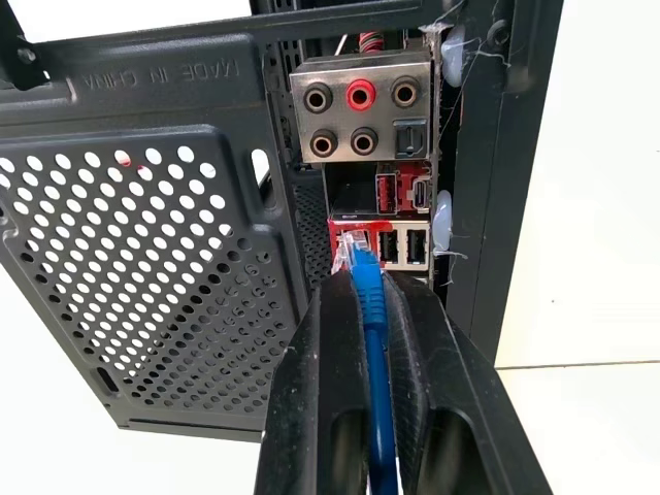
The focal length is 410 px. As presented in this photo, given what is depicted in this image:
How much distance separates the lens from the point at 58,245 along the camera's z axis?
5.77 inches

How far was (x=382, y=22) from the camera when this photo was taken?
0.318 feet

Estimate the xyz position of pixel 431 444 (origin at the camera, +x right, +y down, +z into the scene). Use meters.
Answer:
(0.016, 0.030, 0.061)

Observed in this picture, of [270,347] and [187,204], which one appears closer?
[187,204]

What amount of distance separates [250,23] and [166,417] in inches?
7.15

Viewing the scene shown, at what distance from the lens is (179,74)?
0.349 ft

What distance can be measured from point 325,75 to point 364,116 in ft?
0.049

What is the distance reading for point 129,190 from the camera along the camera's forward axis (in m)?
0.128

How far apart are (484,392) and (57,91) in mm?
130

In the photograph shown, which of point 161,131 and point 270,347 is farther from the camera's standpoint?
point 270,347

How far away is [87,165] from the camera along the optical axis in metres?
0.125

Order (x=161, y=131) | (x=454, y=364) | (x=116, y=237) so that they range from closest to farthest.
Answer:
(x=454, y=364), (x=161, y=131), (x=116, y=237)

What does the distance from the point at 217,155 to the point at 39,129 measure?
0.055 metres

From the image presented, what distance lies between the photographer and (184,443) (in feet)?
0.664

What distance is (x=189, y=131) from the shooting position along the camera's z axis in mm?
114

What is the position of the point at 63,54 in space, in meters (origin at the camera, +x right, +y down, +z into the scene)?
(-0.070, -0.052, 0.107)

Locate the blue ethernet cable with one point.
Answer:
(370,310)

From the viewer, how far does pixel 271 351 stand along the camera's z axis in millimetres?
165
